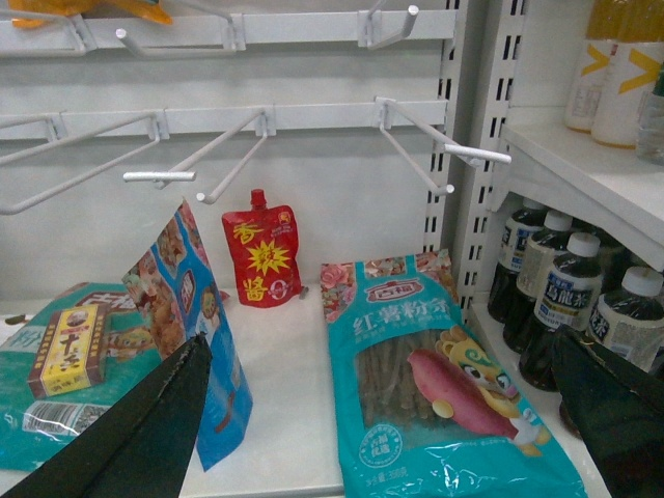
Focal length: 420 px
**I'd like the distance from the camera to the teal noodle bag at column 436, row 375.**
Around 427 mm.

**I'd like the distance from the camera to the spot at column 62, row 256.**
Around 624 mm.

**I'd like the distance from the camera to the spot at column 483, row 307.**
Around 699 mm.

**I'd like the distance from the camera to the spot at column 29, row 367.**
Around 420 mm.

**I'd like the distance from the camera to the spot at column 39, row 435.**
Around 376 mm.

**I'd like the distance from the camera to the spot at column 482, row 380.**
Around 430 mm.

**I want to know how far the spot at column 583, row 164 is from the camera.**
Around 403 mm.

